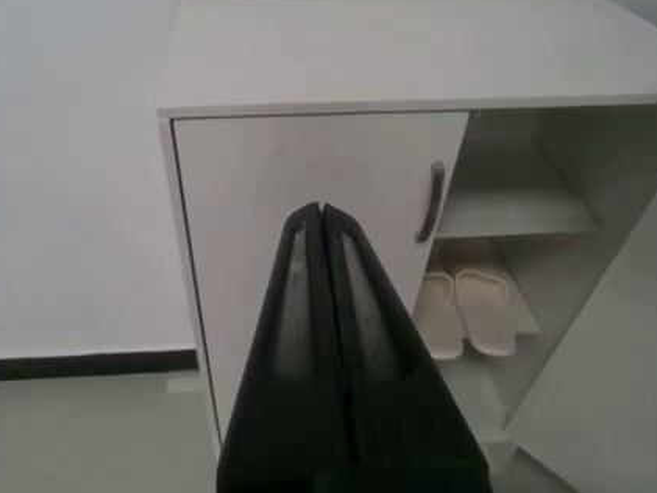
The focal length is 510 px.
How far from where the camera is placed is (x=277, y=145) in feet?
1.303

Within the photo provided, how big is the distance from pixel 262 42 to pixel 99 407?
2.682 ft

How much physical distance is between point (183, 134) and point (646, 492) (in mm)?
761

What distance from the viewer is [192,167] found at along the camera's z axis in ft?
1.289

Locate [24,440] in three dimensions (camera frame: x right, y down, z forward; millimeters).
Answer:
(-573, 366, 909)

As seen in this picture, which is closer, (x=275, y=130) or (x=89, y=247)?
(x=275, y=130)

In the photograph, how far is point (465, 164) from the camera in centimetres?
71.1

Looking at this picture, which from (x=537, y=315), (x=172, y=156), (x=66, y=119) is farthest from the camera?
(x=537, y=315)

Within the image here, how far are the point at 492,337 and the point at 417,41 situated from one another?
43.9 cm

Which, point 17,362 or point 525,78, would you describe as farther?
point 17,362

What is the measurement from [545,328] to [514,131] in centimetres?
28.7

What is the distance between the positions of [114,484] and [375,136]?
0.811 meters

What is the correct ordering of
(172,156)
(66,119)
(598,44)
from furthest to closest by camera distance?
(66,119) > (598,44) > (172,156)

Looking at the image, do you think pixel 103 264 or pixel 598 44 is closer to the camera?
pixel 598 44

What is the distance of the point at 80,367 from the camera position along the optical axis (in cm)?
98.6

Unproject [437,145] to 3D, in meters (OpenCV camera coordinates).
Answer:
(0.088, -0.083, 0.431)

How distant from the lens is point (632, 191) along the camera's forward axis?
58.4 cm

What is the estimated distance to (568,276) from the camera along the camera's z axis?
27.66 inches

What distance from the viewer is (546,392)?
0.758 metres

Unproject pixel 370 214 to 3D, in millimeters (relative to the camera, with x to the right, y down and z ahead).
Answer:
(36, -29, 469)

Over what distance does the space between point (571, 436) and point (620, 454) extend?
0.205 feet

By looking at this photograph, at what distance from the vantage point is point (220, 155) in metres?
0.391

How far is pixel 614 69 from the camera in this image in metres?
0.464
